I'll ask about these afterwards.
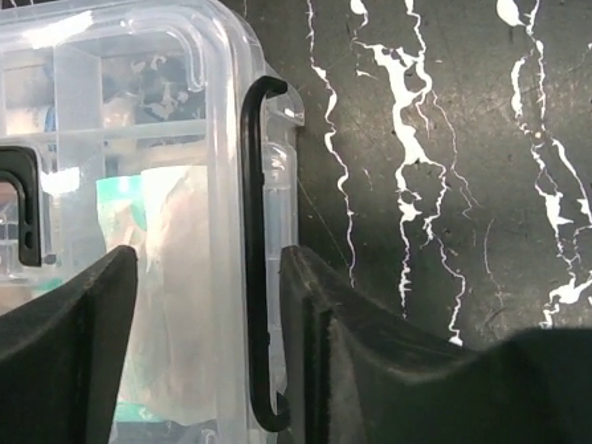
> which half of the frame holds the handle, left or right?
left
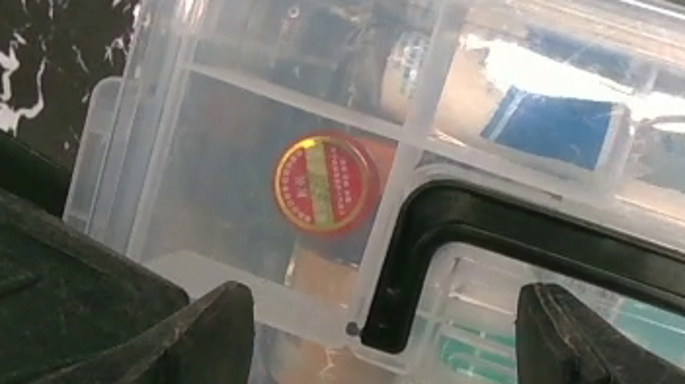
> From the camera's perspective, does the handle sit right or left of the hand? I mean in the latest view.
right
